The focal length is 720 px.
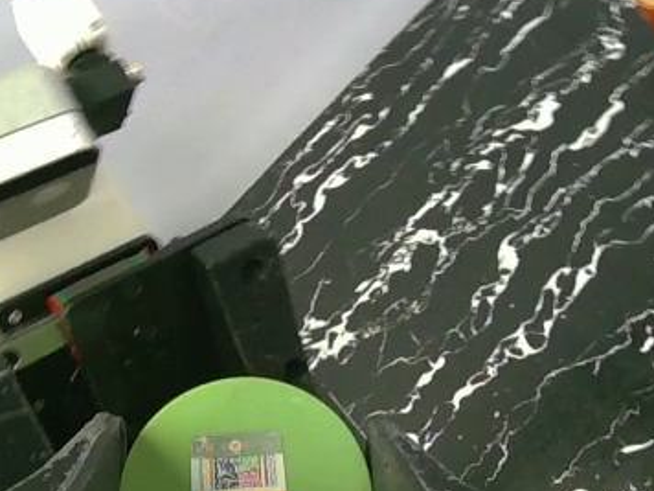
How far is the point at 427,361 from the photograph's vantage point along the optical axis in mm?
552

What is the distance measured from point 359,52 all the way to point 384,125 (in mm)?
128

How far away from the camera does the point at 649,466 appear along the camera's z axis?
433 millimetres

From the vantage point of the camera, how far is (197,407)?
138 millimetres

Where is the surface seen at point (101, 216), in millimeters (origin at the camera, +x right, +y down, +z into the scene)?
(-62, -8, 196)

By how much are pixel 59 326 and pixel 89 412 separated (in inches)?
1.20

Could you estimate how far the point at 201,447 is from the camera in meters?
0.13

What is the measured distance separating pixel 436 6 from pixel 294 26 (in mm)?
150

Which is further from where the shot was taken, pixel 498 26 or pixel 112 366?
pixel 498 26

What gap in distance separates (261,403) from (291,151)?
0.66 m

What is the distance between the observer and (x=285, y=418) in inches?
5.49

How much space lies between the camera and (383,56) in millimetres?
796

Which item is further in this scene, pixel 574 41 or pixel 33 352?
pixel 574 41

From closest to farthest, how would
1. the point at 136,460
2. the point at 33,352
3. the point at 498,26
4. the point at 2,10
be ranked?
the point at 136,460
the point at 33,352
the point at 2,10
the point at 498,26

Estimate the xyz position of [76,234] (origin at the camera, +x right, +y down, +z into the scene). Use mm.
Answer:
(-68, -3, 192)

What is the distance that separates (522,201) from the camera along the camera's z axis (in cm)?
59.0

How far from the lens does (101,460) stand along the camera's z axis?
0.12 m

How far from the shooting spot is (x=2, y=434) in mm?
164

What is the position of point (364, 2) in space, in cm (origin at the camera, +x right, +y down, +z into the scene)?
(3.9, -26.4, 81.6)

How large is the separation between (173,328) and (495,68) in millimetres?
560

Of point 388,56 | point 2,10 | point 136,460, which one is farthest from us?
point 388,56

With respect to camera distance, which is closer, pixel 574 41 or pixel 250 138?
pixel 574 41

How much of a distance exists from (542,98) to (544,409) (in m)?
0.28
